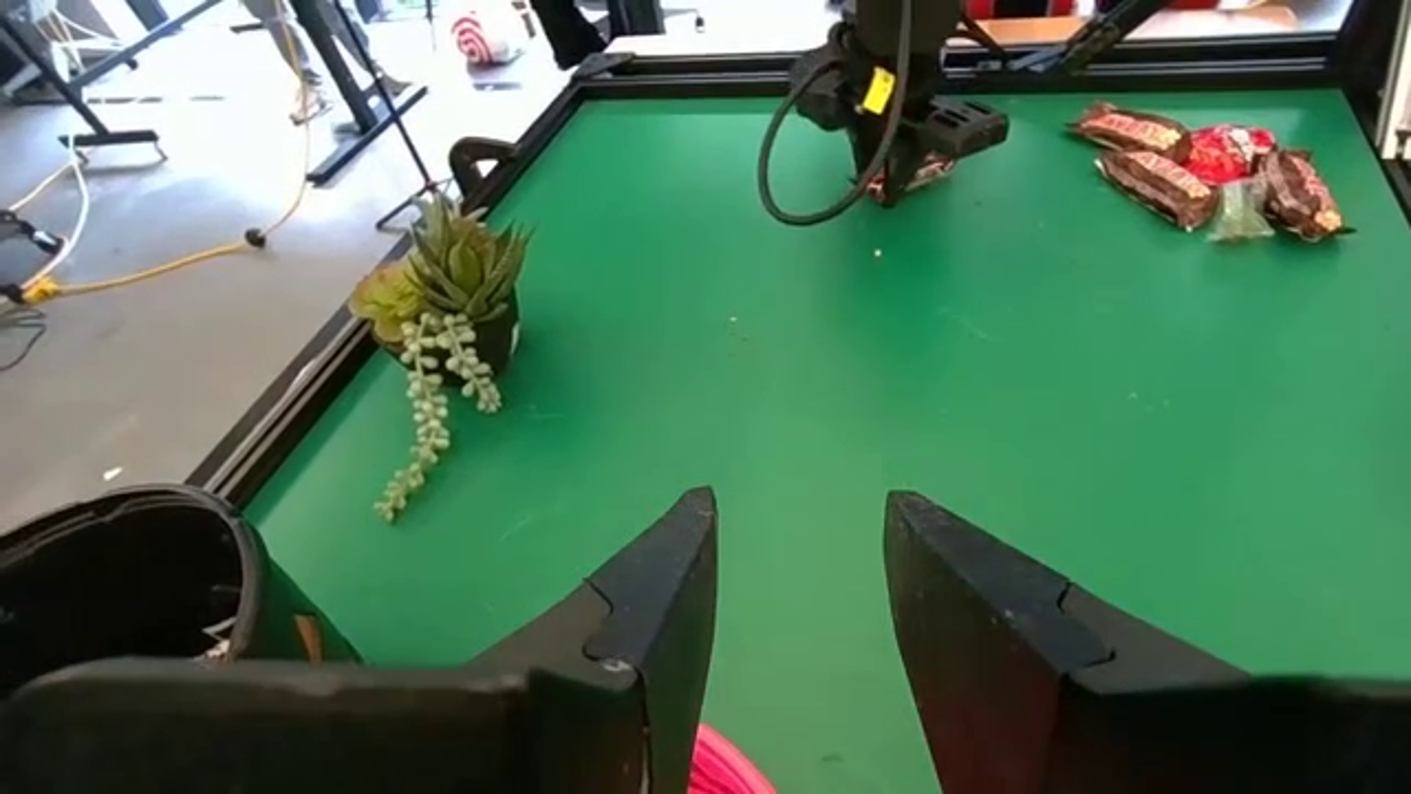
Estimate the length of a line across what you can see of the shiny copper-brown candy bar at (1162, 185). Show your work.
True size ≈ 9.2 cm
Edge pixels: (1109, 153), (1211, 215)
Apparent size = √((1211 − 1109)² + (215 − 153)²) = 119 px
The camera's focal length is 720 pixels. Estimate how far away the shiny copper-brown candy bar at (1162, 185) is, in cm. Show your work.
Distance from the camera = focal length × true size ÷ apparent size = 720 × 9.2 ÷ 119 = 55.7 cm
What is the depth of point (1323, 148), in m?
0.538
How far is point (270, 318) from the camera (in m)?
2.129
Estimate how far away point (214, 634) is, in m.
0.355
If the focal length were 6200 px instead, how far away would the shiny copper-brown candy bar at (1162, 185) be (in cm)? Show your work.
Distance from the camera = focal length × true size ÷ apparent size = 6200 × 9.2 ÷ 119 = 479.3 cm
